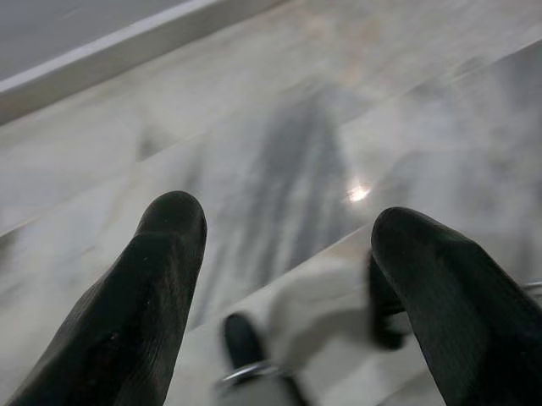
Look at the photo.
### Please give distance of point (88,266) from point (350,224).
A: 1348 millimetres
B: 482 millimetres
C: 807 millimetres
B

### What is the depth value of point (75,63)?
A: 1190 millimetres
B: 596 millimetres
B

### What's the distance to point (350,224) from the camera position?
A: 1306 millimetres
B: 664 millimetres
B

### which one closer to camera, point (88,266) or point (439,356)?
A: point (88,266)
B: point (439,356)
B

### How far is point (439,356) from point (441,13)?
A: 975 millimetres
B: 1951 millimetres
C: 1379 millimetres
A

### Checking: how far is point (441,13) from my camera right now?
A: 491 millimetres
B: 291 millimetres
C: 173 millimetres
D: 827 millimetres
D

